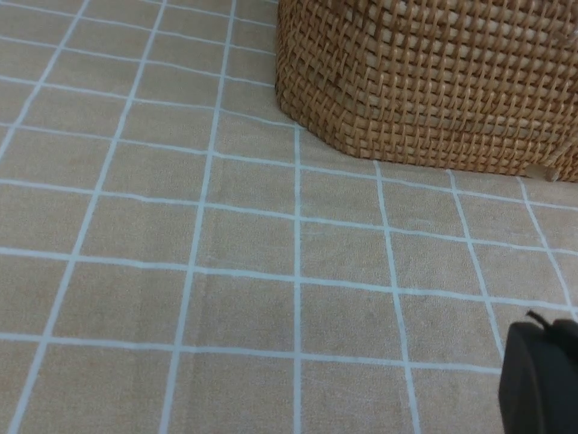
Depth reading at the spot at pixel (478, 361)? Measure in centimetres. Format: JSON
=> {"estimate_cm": 24.5}
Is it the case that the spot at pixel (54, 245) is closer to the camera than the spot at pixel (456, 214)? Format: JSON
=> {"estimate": true}
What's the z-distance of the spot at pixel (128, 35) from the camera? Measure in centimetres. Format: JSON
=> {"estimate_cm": 38.7}
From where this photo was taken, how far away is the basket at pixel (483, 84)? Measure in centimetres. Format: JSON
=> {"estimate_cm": 29.0}
